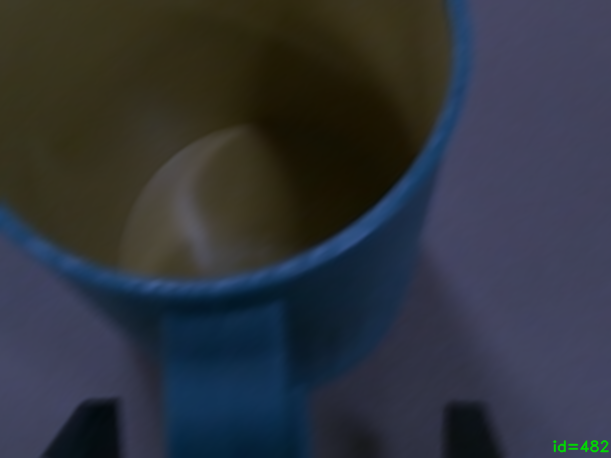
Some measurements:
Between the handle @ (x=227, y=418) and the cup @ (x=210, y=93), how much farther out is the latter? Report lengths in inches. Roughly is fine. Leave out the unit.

4

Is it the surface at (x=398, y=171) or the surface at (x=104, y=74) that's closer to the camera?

surface at (x=104, y=74)

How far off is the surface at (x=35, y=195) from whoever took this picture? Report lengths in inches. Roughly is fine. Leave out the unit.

6

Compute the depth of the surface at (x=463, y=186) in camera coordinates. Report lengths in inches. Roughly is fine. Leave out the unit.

9

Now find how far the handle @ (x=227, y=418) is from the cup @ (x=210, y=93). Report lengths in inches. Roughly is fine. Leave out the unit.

4

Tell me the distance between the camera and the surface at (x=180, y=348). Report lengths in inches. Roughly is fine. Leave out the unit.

5

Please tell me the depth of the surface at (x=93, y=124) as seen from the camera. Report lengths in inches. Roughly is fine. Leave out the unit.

7

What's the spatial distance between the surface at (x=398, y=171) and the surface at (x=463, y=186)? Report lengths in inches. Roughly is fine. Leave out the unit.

1

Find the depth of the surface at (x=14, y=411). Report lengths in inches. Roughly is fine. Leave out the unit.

8

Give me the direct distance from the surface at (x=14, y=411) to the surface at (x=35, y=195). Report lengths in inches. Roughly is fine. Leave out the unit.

3

